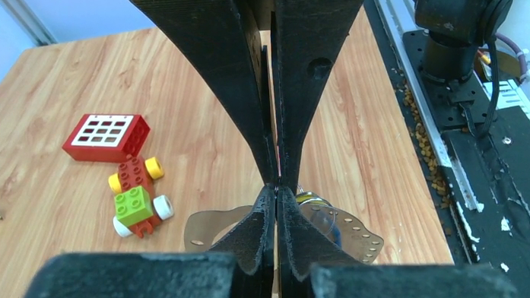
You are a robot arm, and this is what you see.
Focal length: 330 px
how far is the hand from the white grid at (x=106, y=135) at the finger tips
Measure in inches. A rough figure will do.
about 15 inches
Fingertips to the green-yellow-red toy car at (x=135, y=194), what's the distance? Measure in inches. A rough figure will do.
about 10 inches
